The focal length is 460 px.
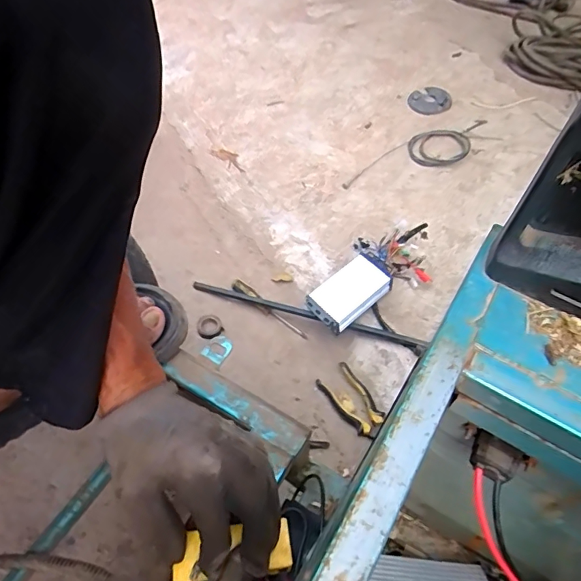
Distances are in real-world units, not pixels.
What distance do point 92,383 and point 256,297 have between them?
0.648 m

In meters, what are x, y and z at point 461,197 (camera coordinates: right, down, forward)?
(0.406, -0.222, 1.075)

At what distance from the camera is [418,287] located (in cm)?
93.8

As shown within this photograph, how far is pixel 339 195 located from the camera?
1103 millimetres

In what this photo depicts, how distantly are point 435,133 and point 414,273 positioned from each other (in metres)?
0.467

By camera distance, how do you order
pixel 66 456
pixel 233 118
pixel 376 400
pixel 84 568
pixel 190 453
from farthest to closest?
pixel 233 118
pixel 376 400
pixel 66 456
pixel 84 568
pixel 190 453

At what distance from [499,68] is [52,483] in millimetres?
1494

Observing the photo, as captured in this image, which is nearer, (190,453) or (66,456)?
(190,453)

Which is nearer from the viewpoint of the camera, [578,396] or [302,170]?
[578,396]

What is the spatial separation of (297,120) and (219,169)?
10.14 inches

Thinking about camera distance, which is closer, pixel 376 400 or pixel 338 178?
pixel 376 400

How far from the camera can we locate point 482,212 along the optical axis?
1014 mm

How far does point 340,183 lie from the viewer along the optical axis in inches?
44.46

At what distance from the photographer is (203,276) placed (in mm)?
1023

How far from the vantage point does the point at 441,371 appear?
9.49 inches

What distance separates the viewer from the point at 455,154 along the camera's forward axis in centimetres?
114.2

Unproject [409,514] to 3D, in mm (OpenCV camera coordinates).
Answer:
(123, 232, 479)

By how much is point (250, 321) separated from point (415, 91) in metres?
0.802

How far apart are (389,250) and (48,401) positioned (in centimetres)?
73.3

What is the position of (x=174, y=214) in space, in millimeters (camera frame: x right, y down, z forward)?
(-292, -192, 1150)

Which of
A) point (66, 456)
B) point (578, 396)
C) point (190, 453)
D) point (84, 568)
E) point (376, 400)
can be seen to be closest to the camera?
point (578, 396)

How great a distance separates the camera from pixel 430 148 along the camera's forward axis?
1.163 m

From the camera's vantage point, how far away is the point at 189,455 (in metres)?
0.330
